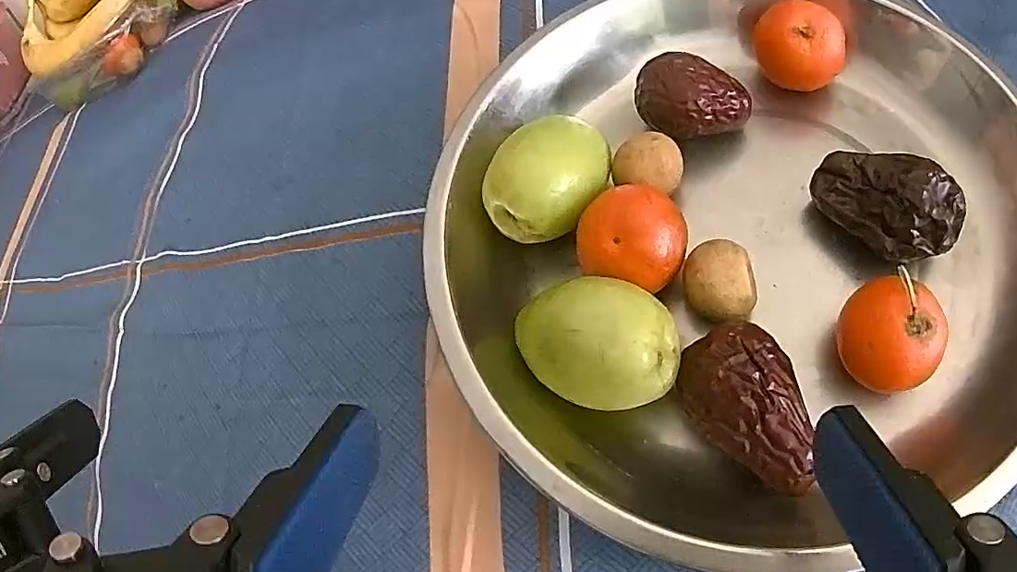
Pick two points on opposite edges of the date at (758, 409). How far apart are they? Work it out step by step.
Physical span ≈ 3.0 cm
Edges: (714, 447), (797, 378)
Span in pixels = √((797 - 714)² + (447 - 378)²) = 108 px
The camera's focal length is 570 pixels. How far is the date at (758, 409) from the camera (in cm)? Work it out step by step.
Distance from the camera = focal length · physical span / span in pixels = 570 · 3.0 / 108 = 15.8 cm
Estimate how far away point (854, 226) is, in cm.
18.1
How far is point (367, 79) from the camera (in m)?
0.27
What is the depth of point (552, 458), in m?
0.14
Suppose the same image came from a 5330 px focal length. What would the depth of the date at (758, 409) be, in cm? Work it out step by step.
Distance from the camera = focal length · physical span / span in pixels = 5330 · 3.0 / 108 = 148.1 cm
